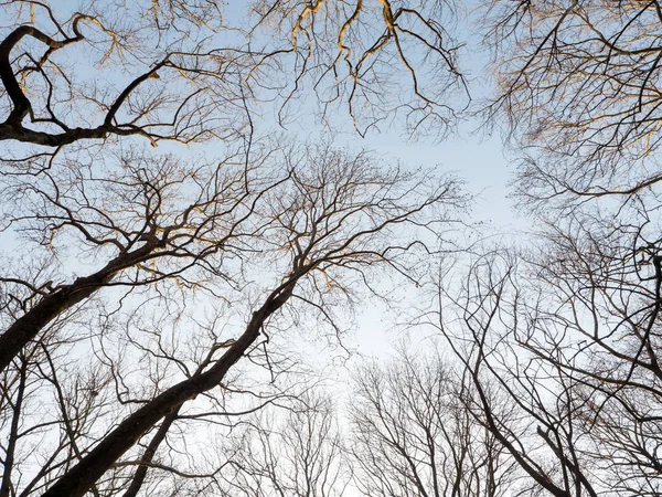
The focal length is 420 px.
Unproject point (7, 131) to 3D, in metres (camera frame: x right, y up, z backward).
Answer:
(-2.97, 1.07, -3.88)

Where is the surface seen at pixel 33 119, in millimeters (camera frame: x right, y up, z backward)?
(-3020, 1306, -4297)

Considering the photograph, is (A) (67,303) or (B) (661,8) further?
(A) (67,303)

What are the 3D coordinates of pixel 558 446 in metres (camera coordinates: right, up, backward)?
(2.02, -1.75, -3.75)

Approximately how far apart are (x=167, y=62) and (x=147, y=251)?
9.73ft

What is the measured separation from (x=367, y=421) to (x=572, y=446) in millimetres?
8488

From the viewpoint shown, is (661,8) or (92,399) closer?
(661,8)

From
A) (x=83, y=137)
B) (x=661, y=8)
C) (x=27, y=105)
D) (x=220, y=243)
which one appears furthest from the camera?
(x=83, y=137)

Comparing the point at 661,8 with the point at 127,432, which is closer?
the point at 661,8

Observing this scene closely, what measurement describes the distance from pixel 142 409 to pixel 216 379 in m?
0.85

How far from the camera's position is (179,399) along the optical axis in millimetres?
4660

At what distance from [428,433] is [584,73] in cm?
792

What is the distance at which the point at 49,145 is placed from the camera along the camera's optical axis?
4.33 metres

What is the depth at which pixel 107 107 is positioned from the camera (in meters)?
6.57

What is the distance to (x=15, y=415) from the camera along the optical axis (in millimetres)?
6422

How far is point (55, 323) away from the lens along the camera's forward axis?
8.09 metres

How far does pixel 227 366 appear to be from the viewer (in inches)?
208

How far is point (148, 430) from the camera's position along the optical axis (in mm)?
4551

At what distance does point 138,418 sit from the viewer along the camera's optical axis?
171 inches

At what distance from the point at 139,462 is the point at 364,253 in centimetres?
429

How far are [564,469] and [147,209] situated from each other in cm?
663

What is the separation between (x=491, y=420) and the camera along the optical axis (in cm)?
362

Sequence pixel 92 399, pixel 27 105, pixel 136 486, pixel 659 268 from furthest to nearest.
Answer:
pixel 92 399
pixel 136 486
pixel 27 105
pixel 659 268
